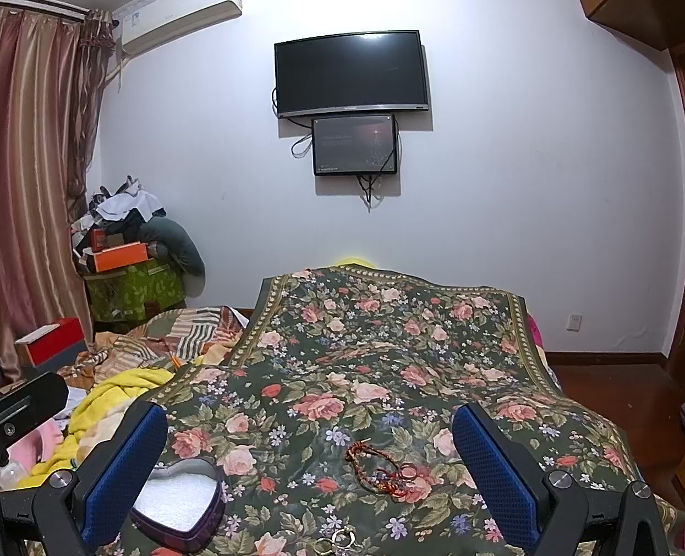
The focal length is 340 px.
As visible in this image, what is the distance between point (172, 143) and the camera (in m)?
1.721

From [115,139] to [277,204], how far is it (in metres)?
1.291

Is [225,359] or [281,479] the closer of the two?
[281,479]

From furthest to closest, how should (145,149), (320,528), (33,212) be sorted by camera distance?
(145,149), (33,212), (320,528)

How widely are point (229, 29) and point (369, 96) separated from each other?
0.958 metres

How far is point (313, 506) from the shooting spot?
276 millimetres

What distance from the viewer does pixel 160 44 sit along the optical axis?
159.3 centimetres

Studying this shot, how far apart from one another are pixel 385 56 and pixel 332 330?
1343 mm

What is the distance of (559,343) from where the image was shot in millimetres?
1604

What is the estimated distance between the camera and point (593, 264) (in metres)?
1.467

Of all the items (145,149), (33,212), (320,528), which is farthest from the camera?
(145,149)

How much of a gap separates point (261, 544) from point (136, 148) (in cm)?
223.7

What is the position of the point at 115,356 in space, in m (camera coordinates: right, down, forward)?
(-0.690, 0.228, 0.850)

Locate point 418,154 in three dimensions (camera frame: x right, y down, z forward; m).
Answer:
(0.370, -0.594, 1.531)

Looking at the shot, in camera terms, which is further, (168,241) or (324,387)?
(168,241)

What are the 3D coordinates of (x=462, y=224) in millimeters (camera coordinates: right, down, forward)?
(588, -269, 1575)

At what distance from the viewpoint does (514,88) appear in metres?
1.351

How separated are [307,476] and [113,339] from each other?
0.973 metres

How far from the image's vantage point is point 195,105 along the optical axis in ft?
5.416

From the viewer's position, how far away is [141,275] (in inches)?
59.18

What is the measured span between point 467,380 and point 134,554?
24.93 inches

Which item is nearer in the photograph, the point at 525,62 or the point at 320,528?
the point at 320,528

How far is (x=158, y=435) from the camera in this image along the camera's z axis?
0.088 meters
